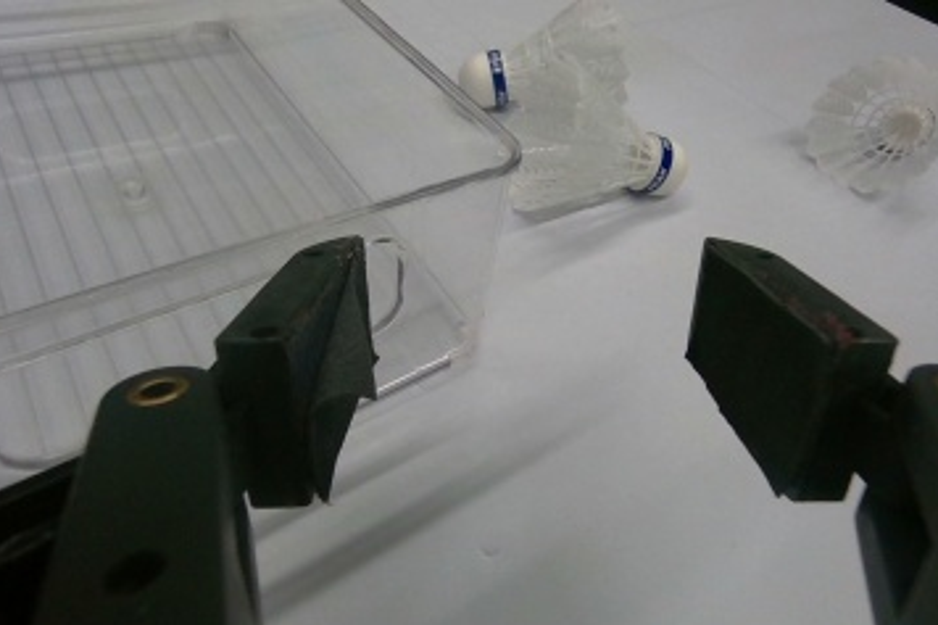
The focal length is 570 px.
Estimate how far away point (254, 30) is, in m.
0.312
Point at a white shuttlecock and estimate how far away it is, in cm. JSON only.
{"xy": [881, 122], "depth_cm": 31.8}
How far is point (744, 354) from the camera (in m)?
0.092
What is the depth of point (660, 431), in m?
0.184
